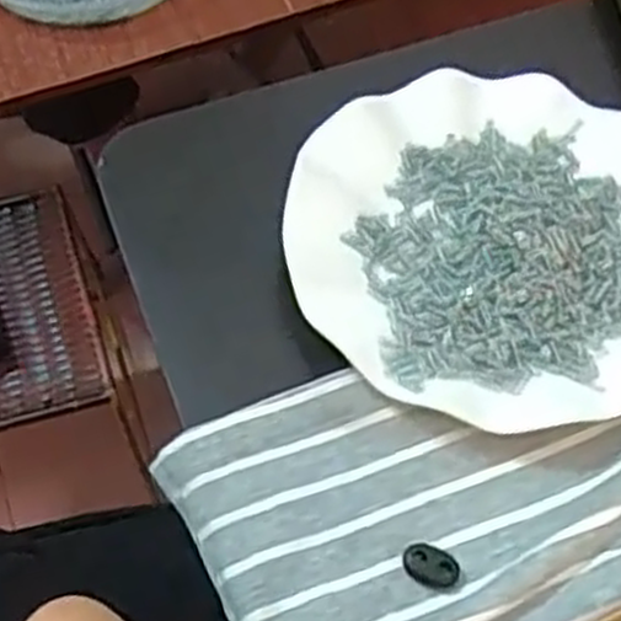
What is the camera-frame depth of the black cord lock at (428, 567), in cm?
37.8
